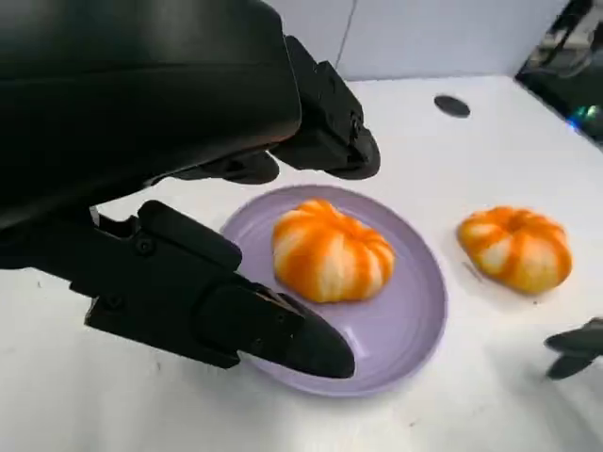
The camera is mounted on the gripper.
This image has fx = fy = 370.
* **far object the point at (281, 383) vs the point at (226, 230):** point at (226, 230)
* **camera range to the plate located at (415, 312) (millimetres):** 308
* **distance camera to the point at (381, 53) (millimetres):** 497
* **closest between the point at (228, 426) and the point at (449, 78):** point at (228, 426)
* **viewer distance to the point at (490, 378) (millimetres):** 294
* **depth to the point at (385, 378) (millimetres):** 265
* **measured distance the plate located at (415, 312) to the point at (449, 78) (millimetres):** 422
